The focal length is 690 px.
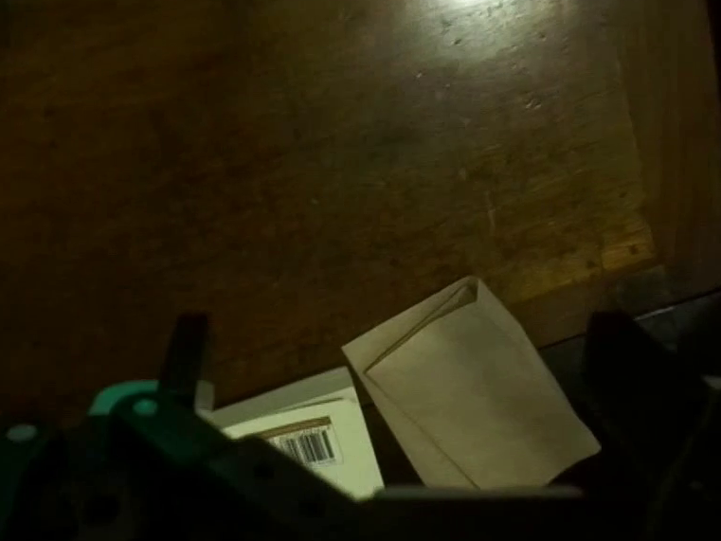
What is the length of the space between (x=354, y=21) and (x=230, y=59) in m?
0.078

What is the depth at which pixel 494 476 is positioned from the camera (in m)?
0.526

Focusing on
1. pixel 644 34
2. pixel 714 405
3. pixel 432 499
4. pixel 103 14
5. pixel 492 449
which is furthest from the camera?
pixel 492 449

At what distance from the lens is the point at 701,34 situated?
468mm

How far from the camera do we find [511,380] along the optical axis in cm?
49.6

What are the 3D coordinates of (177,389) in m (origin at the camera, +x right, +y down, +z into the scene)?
(-0.033, 0.022, 0.123)

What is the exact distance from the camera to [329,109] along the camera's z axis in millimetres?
427

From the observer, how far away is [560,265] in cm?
48.6

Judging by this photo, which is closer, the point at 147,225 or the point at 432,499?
the point at 432,499

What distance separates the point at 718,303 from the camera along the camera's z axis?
1.696 feet

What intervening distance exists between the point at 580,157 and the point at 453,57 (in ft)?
0.354

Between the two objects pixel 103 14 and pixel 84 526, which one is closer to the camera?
pixel 84 526

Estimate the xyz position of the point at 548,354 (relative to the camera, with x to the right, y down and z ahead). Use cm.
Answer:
(12.7, 5.8, 50.2)

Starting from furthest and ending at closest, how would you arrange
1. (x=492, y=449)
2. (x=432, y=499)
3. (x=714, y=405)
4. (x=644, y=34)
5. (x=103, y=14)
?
(x=492, y=449) → (x=644, y=34) → (x=103, y=14) → (x=714, y=405) → (x=432, y=499)

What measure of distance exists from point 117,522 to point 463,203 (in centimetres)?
37.4

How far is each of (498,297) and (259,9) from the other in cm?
24.3

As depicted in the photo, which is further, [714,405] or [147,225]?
[147,225]

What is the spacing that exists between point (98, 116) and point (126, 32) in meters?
0.052

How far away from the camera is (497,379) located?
494mm

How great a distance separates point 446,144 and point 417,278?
8.8cm

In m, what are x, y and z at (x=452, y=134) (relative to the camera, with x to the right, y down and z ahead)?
(0.057, -0.086, 0.447)

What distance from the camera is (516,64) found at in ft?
1.461

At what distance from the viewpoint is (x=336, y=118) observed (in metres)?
0.429
